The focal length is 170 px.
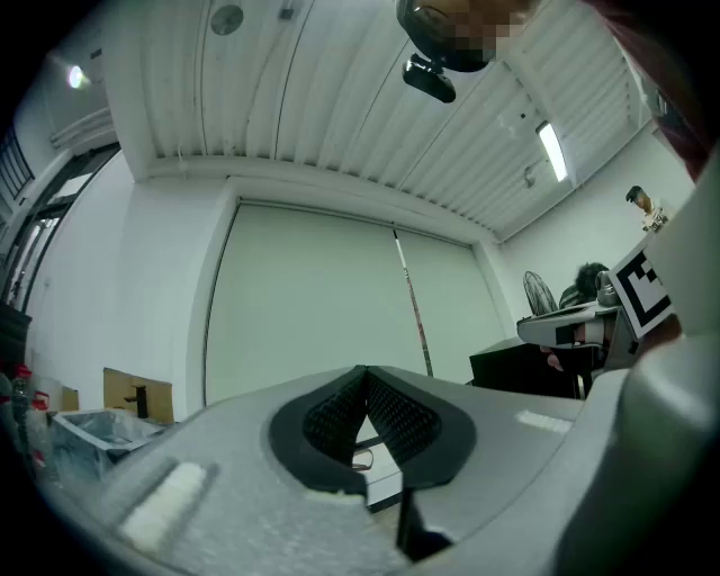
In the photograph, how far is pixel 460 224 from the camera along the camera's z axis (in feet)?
7.66

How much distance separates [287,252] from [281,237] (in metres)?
0.17

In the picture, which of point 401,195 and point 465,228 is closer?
point 401,195

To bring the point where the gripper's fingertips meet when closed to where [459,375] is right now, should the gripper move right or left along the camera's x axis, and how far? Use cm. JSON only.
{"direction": "right", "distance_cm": 102.9}

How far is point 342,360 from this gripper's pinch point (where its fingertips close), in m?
1.17

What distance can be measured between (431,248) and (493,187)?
140.6 cm

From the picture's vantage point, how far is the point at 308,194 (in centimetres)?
152.0

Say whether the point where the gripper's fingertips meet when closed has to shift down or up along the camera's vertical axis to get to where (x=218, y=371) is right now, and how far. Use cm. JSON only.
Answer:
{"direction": "down", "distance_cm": 49.9}

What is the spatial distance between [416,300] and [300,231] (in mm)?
1325

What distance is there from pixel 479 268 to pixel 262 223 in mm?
3163

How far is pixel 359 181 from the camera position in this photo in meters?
1.70

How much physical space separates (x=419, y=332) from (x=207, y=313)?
5.669 ft

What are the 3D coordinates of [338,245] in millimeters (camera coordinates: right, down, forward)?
(-215, -372, 1577)

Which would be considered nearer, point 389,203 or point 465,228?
point 389,203

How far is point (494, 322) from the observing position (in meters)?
2.11

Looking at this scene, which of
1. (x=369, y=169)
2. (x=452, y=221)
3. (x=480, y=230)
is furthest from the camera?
(x=480, y=230)

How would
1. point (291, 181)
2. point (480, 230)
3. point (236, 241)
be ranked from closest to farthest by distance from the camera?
point (236, 241) → point (291, 181) → point (480, 230)

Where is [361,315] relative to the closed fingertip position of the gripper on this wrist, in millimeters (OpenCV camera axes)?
(0, 200, 1263)

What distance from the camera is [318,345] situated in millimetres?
1144

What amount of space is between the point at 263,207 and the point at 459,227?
259.9 centimetres

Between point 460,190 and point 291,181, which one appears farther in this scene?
point 460,190

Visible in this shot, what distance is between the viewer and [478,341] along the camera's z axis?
5.955 ft

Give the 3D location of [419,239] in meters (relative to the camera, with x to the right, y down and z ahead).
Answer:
(0.776, -0.610, 2.142)

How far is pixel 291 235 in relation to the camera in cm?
142.8

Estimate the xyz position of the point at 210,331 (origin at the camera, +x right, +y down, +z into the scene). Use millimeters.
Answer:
(-994, 310, 887)

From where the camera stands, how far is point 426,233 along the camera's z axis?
2244mm

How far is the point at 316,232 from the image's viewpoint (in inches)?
61.04
